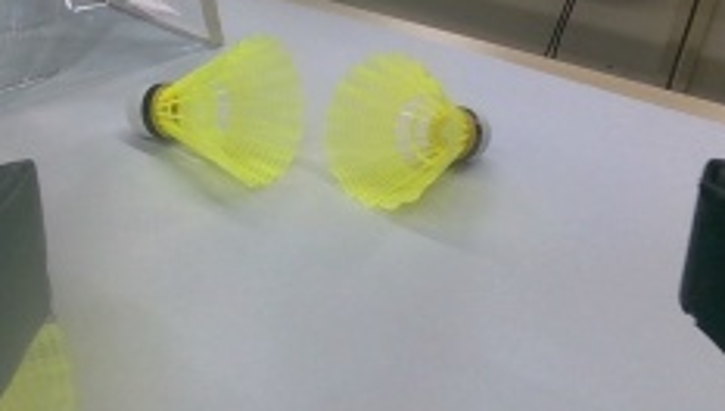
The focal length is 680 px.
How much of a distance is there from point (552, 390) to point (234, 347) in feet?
0.319

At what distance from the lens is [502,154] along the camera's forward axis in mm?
350

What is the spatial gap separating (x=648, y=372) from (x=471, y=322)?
0.056 metres

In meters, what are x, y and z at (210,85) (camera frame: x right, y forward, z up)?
(-0.071, 0.305, 0.056)

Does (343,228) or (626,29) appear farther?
(626,29)

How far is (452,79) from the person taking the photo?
43.9cm

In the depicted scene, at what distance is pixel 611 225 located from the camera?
30.3 centimetres

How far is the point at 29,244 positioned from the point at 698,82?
1.580 metres

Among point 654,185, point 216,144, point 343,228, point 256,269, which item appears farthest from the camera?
point 654,185

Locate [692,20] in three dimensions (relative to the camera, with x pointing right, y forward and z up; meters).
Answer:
(0.667, 1.402, 0.380)

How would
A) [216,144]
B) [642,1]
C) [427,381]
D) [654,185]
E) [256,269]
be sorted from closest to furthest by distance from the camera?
1. [427,381]
2. [256,269]
3. [216,144]
4. [654,185]
5. [642,1]

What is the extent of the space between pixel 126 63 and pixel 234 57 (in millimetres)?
140

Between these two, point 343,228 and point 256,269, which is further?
point 343,228

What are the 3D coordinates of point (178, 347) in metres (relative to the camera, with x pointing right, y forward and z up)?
(-0.057, 0.209, -0.043)

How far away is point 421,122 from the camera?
1.009ft

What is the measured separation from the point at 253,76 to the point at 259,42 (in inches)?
0.88

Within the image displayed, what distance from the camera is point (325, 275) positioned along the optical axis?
9.80 inches

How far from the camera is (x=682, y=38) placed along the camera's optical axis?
142.6 centimetres

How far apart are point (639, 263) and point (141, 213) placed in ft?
0.653

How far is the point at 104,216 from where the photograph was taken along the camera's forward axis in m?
0.263

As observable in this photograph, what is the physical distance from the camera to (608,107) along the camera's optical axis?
42.3 centimetres

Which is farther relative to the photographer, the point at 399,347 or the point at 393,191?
the point at 393,191

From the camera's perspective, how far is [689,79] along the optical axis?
1.457 m
